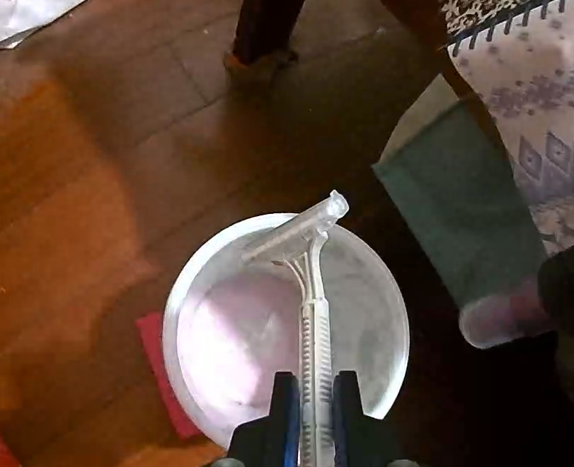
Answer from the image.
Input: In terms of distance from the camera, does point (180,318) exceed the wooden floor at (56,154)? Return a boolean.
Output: False
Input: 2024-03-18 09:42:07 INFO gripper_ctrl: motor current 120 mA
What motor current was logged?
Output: 120 mA
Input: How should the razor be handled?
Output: Grip it by the handle and keep clear of the blade at its head.
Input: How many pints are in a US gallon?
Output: There are eight pints in a US gallon.
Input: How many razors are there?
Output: One razor
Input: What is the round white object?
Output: It looks like a white bowl or tub.
